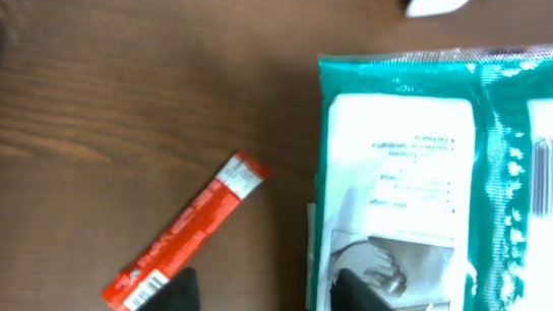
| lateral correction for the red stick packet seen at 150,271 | left |
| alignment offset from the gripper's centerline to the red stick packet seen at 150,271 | left by 8.3 centimeters, then down by 10.6 centimeters |
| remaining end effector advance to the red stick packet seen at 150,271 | 11.7 centimeters |
